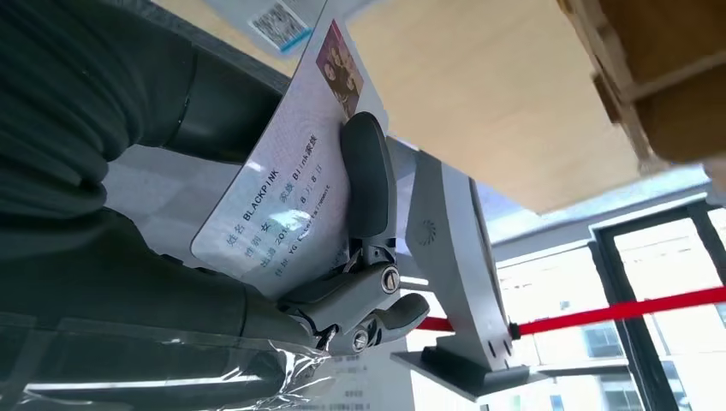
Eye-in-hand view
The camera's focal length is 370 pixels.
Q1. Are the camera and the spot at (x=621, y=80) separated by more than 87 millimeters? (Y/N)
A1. Y

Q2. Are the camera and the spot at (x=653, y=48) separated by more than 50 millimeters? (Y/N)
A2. Y

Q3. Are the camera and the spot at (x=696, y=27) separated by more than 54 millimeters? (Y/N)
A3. Y

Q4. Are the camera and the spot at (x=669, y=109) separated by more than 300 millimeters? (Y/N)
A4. N

